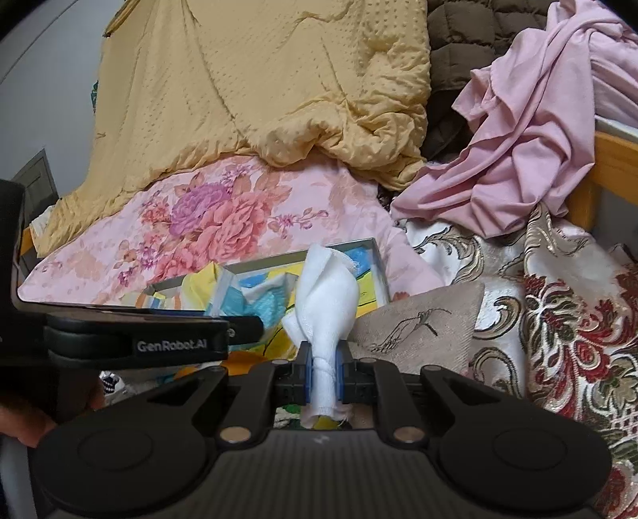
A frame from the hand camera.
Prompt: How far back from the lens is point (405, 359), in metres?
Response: 0.141 metres

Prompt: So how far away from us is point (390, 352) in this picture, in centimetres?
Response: 15.1 centimetres

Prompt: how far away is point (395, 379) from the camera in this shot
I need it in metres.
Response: 0.084 metres

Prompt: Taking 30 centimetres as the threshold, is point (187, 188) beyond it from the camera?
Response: yes

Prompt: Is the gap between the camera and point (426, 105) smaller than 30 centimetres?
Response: no

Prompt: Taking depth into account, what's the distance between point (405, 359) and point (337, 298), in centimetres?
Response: 4.8 centimetres

